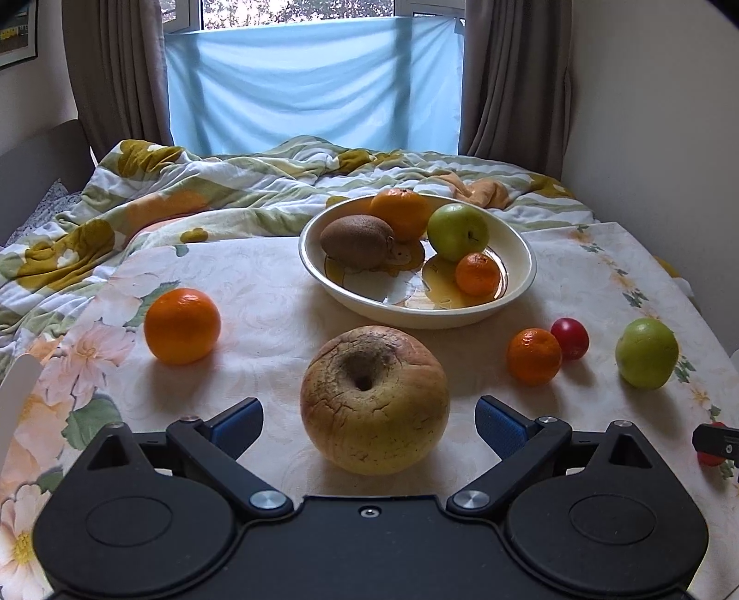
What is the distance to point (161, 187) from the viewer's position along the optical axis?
781 mm

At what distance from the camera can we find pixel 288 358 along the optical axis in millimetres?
224

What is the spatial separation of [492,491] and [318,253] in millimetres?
245

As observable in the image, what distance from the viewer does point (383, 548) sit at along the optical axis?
50 millimetres

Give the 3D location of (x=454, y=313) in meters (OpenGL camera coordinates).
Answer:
(0.052, 0.005, -0.208)

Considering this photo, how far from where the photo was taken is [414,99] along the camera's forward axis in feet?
4.115

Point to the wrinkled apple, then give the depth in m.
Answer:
(374, 399), 0.137 m

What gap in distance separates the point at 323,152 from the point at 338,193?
11.18 inches

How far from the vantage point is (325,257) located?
0.934 feet

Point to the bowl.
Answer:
(493,302)

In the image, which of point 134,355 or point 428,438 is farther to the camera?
point 134,355

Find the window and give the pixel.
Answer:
[296,11]

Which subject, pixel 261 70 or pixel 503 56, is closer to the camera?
pixel 503 56

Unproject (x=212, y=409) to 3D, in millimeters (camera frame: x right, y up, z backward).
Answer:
(-97, -54, -193)

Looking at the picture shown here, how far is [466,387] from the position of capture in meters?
0.209

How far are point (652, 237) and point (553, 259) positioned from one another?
2.508 feet

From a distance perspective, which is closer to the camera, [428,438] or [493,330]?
[428,438]

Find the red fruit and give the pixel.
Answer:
[708,458]

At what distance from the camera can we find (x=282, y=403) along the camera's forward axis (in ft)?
0.654

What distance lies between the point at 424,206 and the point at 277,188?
654 millimetres

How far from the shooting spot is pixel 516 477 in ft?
0.222
